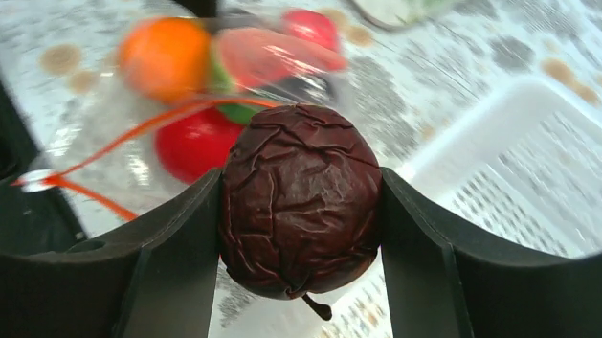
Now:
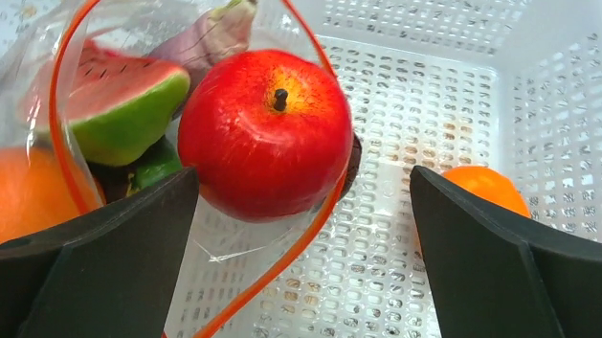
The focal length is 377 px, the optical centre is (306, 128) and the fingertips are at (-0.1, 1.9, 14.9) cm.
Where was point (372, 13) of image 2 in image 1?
[542, 175]
